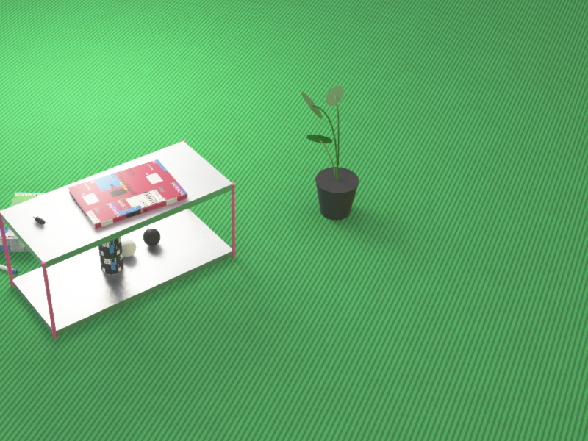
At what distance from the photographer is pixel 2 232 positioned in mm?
2369

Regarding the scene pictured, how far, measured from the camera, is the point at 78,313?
2.380 m

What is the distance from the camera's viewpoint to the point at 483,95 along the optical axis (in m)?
3.176

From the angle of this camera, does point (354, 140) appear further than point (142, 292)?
Yes

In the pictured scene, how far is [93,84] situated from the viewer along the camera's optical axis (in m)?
3.166

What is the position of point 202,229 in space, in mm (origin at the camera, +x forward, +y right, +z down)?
(2622, -224, 22)

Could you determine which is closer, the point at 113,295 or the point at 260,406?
the point at 260,406

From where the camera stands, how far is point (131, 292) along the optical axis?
243.7cm

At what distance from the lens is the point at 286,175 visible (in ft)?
9.307

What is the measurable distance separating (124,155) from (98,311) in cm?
62.7

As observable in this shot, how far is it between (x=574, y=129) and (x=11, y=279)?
63.41 inches

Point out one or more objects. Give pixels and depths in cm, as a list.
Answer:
- ball [128,247]: 250.7 cm

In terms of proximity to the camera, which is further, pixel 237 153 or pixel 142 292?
pixel 237 153

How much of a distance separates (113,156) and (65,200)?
0.521 meters

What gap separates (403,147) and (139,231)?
0.796 m

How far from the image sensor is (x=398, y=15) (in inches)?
139.93

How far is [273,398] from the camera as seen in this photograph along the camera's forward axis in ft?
7.296

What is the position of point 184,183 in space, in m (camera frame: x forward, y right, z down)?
(2.436, -0.248, -0.084)
